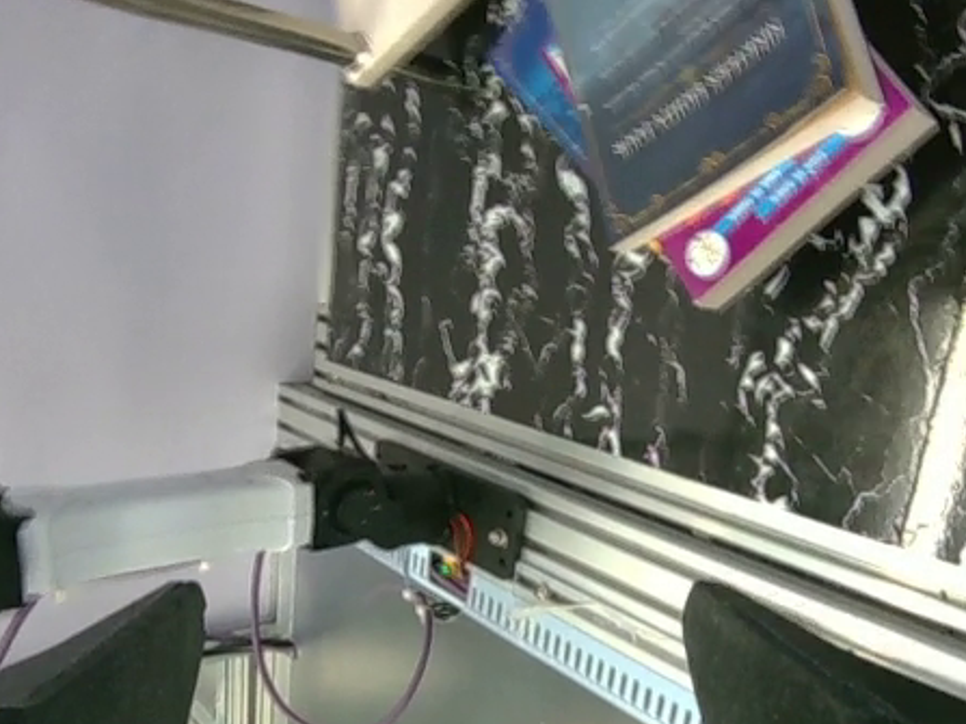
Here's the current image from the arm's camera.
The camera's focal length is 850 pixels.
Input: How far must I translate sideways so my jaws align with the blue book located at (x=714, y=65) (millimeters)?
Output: 127 mm to the right.
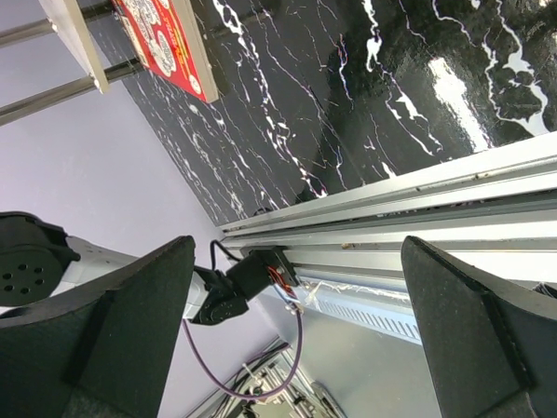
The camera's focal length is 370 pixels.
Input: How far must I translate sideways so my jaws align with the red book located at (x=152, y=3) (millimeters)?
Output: 152 mm to the left.
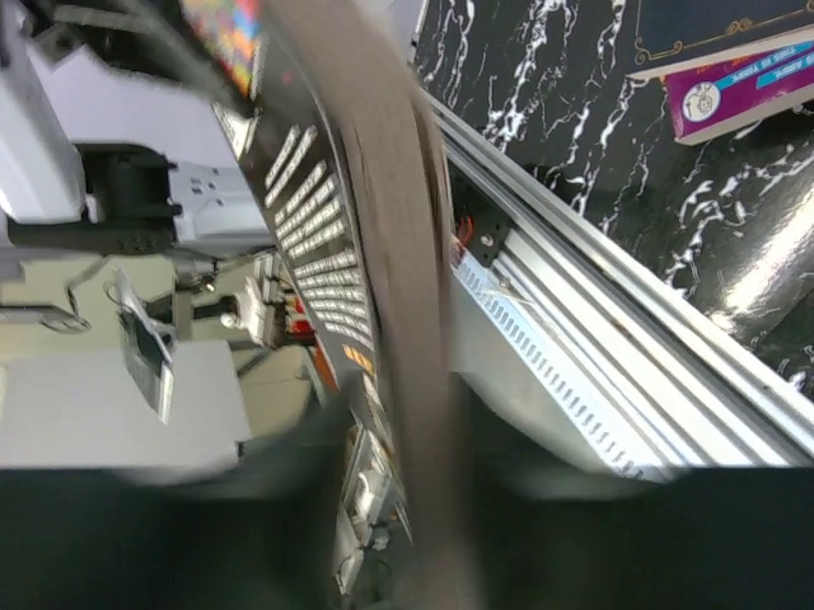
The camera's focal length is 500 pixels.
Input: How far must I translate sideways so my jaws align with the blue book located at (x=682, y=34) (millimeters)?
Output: 167 mm to the right.
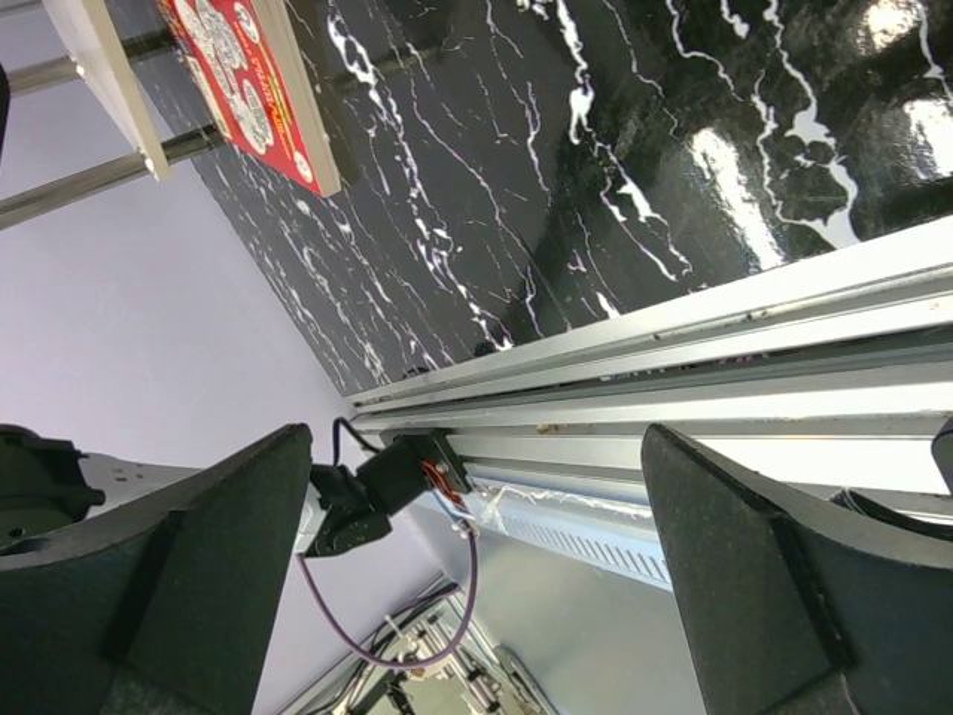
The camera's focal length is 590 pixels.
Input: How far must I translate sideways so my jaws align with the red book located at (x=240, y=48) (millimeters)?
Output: 155 mm to the left.
